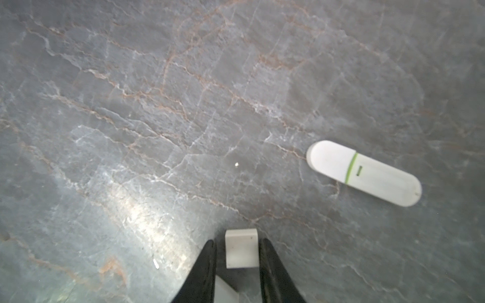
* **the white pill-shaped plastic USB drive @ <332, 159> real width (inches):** 0.7
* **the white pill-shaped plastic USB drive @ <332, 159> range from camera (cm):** 9.0
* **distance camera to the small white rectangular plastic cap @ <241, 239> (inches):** 3.7
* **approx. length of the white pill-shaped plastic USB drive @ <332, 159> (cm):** 6.2
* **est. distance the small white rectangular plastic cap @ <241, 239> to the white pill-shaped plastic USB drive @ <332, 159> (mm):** 64
